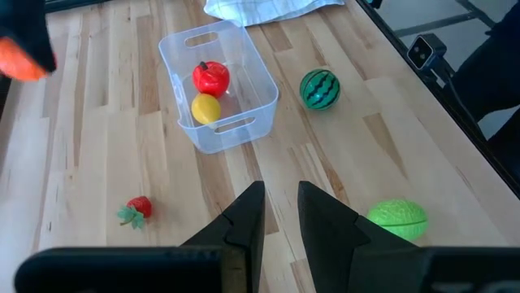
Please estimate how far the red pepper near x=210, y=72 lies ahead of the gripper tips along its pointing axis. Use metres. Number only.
0.326
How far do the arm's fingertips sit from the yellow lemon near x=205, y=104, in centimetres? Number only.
30.7
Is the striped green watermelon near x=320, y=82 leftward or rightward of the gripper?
right
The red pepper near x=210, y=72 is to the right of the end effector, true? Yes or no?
No
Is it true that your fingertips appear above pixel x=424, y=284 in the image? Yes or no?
Yes
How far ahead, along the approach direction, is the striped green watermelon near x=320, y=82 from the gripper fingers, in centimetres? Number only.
30.9
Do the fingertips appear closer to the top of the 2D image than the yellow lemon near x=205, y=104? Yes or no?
No
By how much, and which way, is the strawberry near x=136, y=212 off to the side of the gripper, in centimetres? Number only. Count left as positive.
+17.0
